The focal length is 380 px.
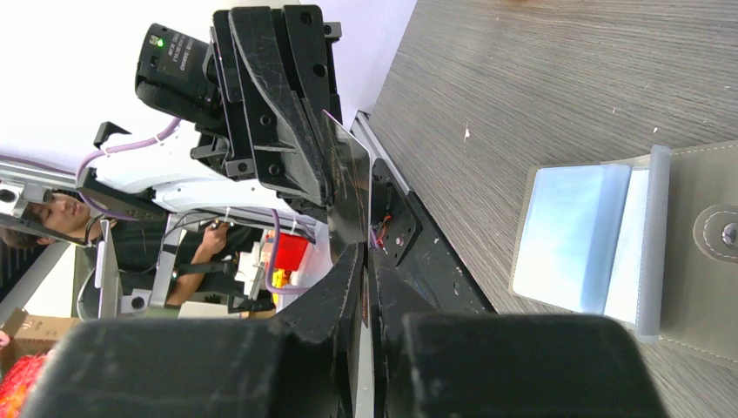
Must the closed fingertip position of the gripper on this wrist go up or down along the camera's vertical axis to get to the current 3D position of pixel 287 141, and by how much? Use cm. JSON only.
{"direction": "up", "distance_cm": 5.5}

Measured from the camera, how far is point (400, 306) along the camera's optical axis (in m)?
0.084

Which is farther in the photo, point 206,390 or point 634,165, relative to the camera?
point 634,165

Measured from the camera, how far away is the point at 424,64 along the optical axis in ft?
1.805

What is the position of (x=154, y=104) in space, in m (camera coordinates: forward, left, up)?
(0.281, 0.163, 0.079)

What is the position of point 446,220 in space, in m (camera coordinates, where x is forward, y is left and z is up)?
(0.410, -0.082, -0.011)

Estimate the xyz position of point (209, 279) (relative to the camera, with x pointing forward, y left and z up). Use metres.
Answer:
(1.503, 0.649, -0.279)

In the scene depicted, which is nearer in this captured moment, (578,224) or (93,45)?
(578,224)

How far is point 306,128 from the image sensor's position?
0.618 feet

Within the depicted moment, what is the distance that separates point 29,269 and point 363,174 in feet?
16.424

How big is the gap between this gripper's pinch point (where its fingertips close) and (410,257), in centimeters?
31.6

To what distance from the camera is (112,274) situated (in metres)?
0.640

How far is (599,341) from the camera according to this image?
33 millimetres

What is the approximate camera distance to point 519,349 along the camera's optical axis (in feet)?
0.106

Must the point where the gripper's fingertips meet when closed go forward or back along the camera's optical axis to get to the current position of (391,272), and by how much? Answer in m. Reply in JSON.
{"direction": "back", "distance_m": 0.038}

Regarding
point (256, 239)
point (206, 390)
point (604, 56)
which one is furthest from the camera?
point (256, 239)

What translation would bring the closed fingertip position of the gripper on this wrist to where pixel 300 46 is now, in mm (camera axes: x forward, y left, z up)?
(61, 37, 109)

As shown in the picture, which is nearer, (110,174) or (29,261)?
(110,174)

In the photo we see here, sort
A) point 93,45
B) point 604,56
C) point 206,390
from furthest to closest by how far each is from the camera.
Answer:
point 93,45
point 604,56
point 206,390

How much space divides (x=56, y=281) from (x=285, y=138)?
4.745m

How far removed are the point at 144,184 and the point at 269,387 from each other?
19.61 inches

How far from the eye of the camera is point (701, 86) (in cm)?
21.0

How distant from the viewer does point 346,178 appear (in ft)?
0.515

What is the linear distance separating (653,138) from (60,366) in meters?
0.285

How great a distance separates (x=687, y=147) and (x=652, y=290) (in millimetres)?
78

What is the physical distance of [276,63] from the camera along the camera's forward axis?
205 mm

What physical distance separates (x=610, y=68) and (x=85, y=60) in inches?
29.05
